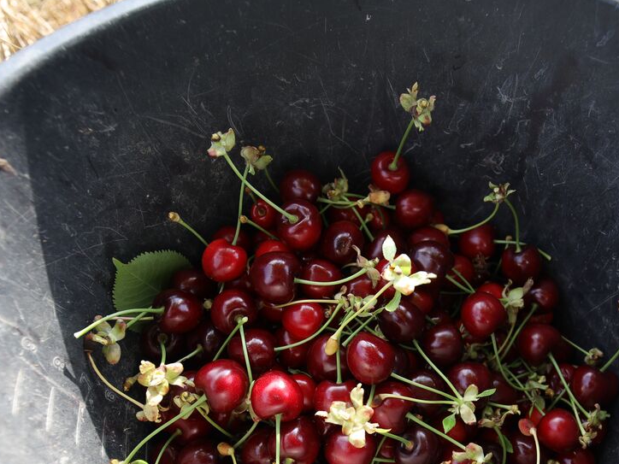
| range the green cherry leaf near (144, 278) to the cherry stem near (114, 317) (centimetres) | 3 |
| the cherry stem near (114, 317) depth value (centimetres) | 32 |
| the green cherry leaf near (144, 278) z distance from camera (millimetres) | 342 |
